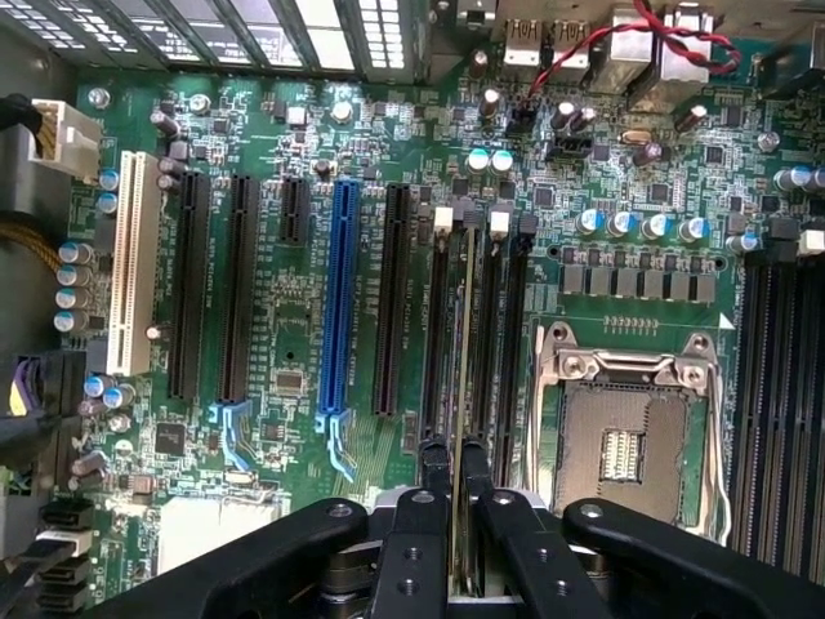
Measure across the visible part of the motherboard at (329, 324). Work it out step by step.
True size ~ 27.5 cm
Endpoints: (66, 336), (745, 306)
Apparent size = sqrt((745 - 66)**2 + (336 - 306)**2) = 680 px
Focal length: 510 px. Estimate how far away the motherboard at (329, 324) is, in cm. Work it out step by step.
Distance = focal length * true size / apparent size = 510 * 27.5 / 680 = 20.6 cm
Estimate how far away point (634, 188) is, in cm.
20.1
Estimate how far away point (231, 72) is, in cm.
20.4
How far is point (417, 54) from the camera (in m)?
0.18
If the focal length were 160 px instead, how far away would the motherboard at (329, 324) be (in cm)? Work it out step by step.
Distance = focal length * true size / apparent size = 160 * 27.5 / 680 = 6.5 cm
